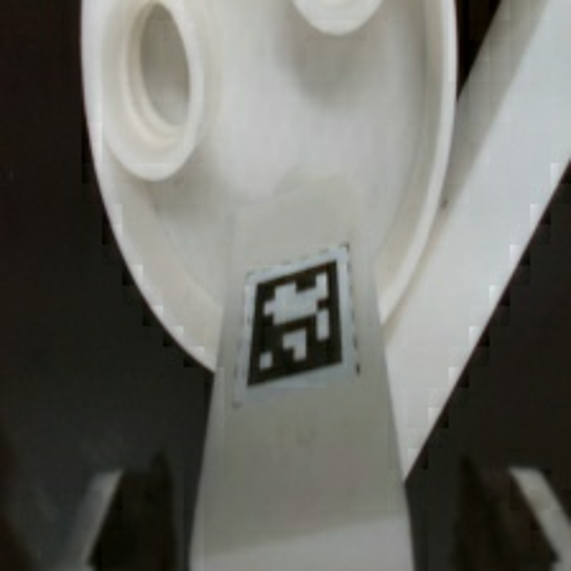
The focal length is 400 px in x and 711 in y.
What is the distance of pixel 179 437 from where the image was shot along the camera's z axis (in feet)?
0.568

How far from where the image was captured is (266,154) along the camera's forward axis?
137 millimetres

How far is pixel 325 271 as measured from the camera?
97 mm

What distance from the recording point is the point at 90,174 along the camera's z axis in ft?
0.500

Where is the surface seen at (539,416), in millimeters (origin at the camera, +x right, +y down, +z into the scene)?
(96, 29, 155)

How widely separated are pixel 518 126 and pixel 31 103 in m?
0.162

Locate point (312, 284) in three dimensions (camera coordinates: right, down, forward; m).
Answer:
(0.005, 0.000, 0.096)

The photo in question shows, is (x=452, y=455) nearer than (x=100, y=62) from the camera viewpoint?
No

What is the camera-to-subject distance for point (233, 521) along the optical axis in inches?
2.75

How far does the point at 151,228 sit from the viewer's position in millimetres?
133

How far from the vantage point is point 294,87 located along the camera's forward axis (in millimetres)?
132

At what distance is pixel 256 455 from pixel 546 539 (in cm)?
5.1

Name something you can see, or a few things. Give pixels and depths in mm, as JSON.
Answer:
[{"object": "seat", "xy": [179, 243], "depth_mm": 140}, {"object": "leg", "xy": [302, 434], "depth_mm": 75}]

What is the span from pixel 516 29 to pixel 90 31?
0.117 meters

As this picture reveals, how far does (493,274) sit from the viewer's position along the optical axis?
11.7 centimetres

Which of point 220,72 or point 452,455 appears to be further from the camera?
point 452,455

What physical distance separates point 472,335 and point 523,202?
25 millimetres

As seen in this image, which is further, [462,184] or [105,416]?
[105,416]
